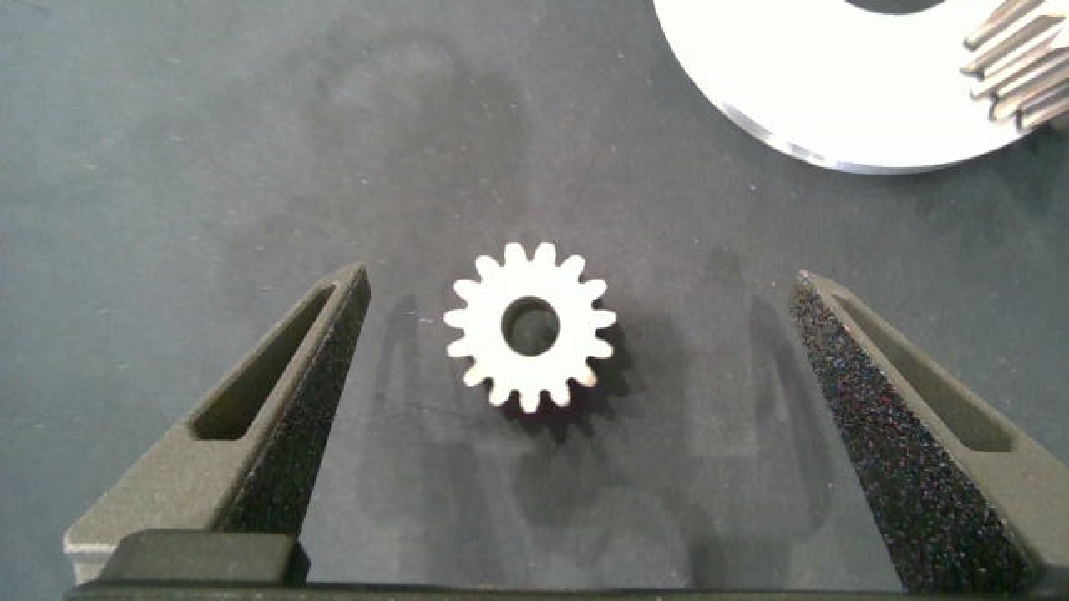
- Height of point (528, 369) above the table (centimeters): 2.5
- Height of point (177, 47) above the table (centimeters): 0.0
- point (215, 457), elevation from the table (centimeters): 8.5
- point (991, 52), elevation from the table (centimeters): 2.2
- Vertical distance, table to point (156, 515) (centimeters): 9.2
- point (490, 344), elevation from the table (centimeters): 2.5
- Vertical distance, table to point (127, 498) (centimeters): 9.1
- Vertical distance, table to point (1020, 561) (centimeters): 9.2
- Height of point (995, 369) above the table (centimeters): 0.0
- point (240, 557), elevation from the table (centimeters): 9.7
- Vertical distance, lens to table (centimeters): 16.0
